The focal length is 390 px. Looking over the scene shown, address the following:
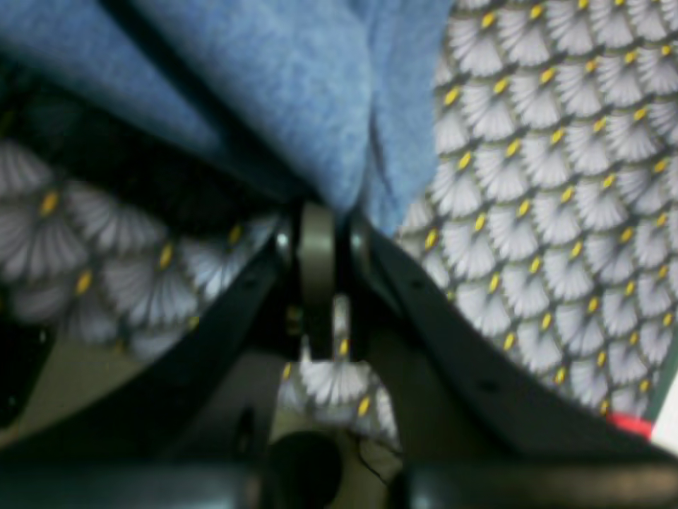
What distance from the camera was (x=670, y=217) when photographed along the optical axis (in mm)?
209

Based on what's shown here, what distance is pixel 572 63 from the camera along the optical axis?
0.184 metres

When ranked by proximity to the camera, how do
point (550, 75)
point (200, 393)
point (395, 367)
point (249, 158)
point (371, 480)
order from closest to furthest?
point (200, 393), point (395, 367), point (249, 158), point (550, 75), point (371, 480)

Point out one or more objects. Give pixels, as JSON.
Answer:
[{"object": "shirt", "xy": [308, 91]}]

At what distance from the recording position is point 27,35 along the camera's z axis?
9.4 centimetres

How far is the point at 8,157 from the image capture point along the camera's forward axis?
11.8cm

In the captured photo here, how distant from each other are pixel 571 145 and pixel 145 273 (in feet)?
0.641

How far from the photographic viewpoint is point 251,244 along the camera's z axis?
0.142 metres

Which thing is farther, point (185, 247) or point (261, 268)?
point (185, 247)

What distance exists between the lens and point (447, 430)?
62 mm

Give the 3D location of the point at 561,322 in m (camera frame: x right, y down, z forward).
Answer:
(0.111, 0.034, 0.193)

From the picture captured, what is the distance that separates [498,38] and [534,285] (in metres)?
0.114

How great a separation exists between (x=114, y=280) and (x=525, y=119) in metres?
0.182

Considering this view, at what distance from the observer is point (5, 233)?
4.70 inches

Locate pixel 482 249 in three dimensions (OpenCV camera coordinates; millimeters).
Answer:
(65, -2, 176)

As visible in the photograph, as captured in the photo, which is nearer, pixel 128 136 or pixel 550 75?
pixel 128 136

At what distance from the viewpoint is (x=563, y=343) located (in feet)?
0.636

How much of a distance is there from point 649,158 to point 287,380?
21.4cm
